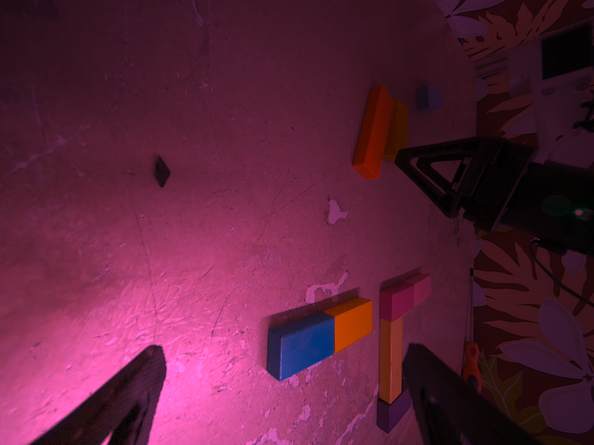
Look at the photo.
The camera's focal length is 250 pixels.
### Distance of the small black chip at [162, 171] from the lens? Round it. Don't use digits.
five inches

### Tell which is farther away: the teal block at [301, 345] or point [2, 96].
the teal block at [301, 345]

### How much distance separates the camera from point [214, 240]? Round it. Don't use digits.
six inches

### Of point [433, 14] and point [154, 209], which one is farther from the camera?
point [433, 14]

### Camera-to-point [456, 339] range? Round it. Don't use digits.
twenty-one inches

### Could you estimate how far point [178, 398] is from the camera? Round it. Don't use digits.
five inches

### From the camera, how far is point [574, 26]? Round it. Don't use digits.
seven inches

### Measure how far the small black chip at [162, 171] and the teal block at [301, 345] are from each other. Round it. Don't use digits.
six inches

